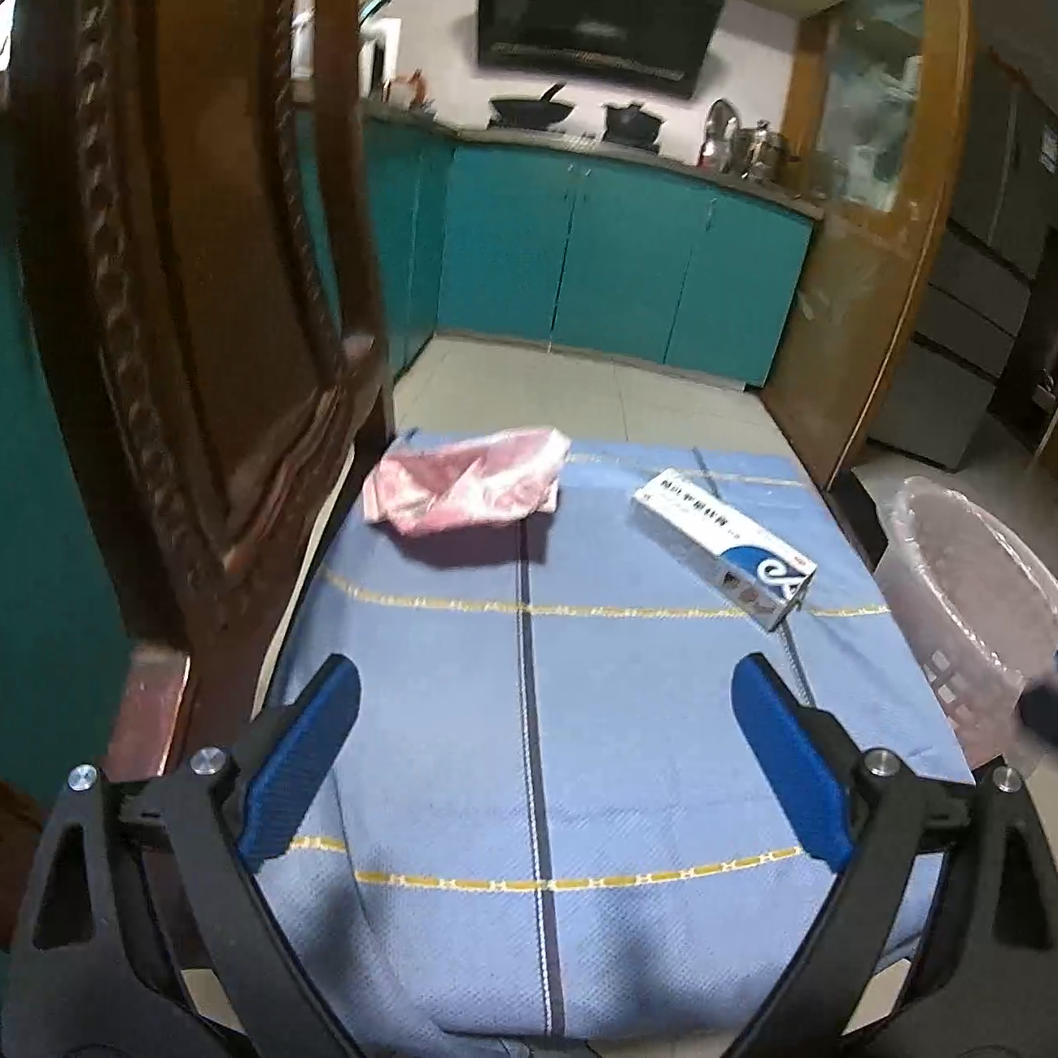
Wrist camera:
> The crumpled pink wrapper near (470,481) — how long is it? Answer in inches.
Somewhere around 5.2 in.
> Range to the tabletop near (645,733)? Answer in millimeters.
258 mm.
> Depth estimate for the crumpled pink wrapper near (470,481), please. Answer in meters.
I'd say 0.307 m.
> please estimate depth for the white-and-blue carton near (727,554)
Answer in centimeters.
I'd say 31.3 cm.
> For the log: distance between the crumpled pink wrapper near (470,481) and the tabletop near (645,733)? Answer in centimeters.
18.2 cm or so.
